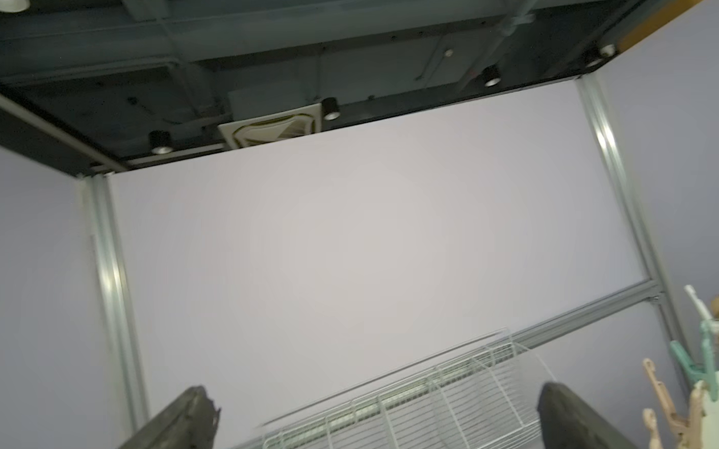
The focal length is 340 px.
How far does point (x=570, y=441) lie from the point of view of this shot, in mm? 75
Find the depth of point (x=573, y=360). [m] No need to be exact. 0.80
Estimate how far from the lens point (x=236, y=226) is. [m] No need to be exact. 0.75
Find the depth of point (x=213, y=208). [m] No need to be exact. 0.75
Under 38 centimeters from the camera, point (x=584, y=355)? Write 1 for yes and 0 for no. 0
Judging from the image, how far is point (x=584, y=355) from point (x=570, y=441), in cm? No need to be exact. 91
